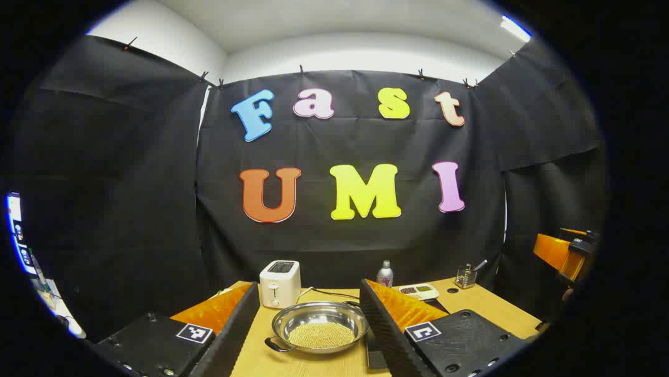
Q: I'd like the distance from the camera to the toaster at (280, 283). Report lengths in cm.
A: ~55 centimeters
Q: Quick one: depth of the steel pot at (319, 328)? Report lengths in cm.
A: ~45 centimeters
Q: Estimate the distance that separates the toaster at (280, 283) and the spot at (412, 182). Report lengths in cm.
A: ~80 centimeters
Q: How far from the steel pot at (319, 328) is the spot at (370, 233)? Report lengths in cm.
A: ~56 centimeters
